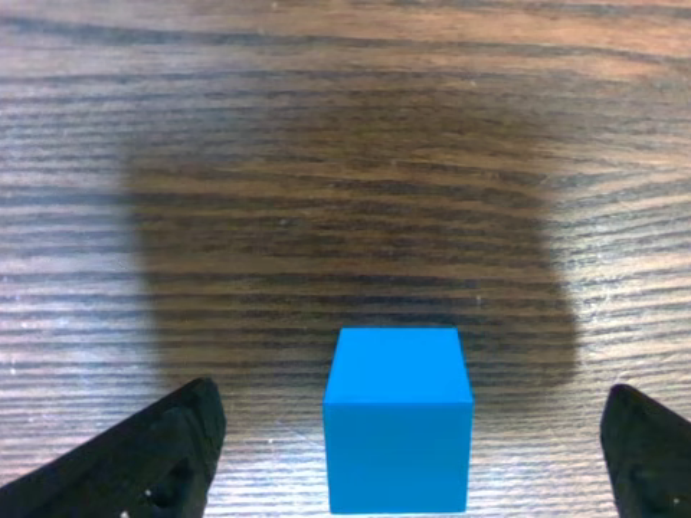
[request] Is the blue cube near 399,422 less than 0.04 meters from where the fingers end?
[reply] Yes
